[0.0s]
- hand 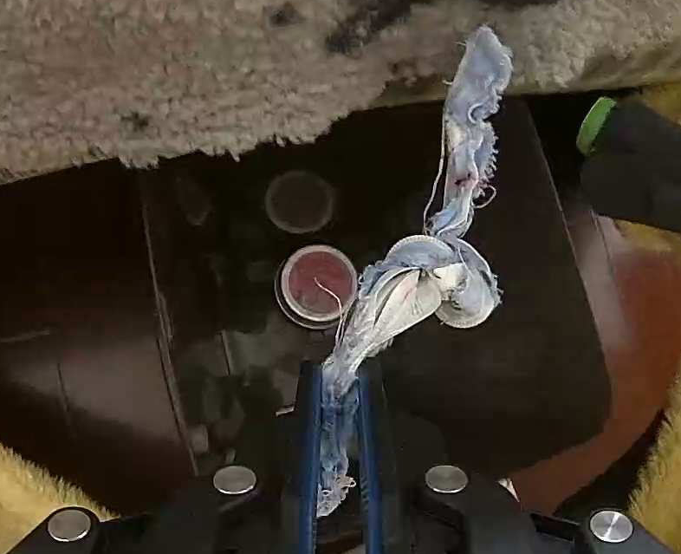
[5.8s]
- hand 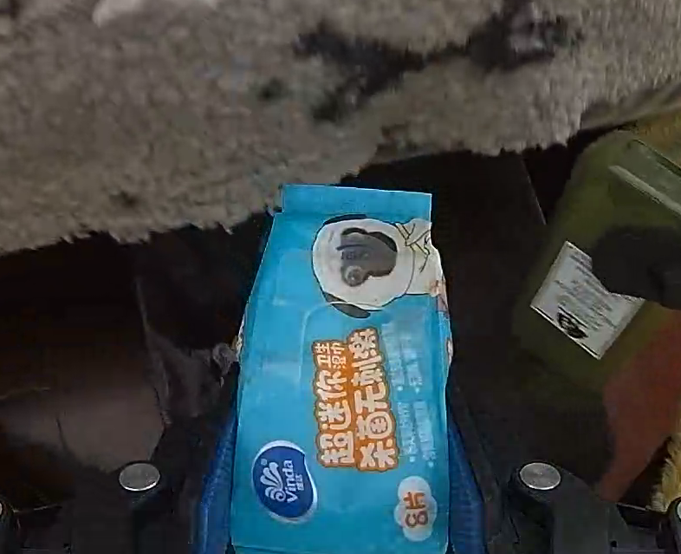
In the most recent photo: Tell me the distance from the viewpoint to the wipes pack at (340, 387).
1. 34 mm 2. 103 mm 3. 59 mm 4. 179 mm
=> 2
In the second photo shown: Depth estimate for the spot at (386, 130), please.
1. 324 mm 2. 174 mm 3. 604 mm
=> 2
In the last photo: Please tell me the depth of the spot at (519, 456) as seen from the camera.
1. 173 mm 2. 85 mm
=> 2
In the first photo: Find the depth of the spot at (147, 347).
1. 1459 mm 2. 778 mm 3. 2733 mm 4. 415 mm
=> 4
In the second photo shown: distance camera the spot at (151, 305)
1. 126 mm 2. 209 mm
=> 2
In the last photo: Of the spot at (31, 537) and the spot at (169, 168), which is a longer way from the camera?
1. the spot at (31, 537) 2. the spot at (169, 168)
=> 2
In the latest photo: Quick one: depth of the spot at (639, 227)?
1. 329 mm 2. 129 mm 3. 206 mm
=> 2
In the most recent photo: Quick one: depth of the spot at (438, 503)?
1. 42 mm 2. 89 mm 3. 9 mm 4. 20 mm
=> 2
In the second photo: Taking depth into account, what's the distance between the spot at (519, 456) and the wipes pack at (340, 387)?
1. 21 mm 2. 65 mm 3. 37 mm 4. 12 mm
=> 3
